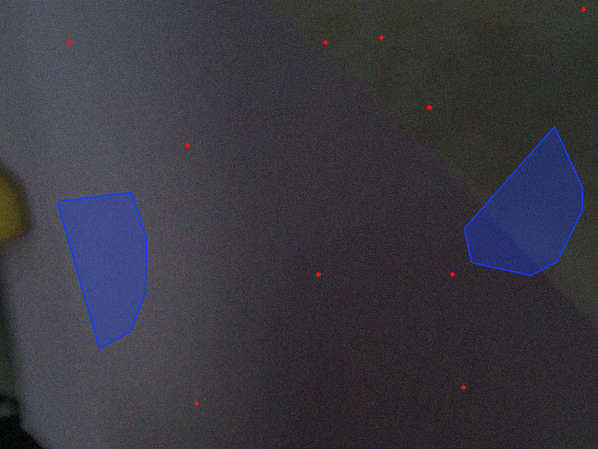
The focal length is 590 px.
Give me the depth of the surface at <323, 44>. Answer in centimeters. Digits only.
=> 56.3
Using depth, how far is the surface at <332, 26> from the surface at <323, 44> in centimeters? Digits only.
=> 2.0
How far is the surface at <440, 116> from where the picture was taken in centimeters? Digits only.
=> 43.9
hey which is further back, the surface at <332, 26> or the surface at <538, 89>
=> surface at <332, 26>
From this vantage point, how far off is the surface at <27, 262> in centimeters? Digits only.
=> 18.1
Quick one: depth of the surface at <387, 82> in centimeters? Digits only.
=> 48.9
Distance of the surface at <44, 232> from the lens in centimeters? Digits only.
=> 17.1
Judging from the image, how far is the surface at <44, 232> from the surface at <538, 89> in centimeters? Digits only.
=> 33.6
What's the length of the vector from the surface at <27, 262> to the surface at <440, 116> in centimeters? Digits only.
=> 33.1
